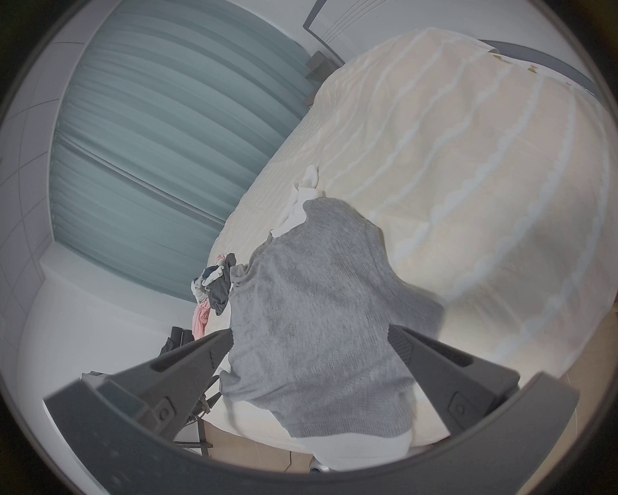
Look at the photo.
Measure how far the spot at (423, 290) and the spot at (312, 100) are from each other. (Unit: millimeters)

Best guess: 1624 mm.

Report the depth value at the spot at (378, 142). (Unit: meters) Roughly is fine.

About 0.29 m.

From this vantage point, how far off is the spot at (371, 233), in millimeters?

I'd say 237 mm.

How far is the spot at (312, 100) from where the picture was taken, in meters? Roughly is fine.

Depth: 1.13 m.

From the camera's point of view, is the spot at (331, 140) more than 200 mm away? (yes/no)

Yes.

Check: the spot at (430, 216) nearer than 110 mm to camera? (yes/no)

No.

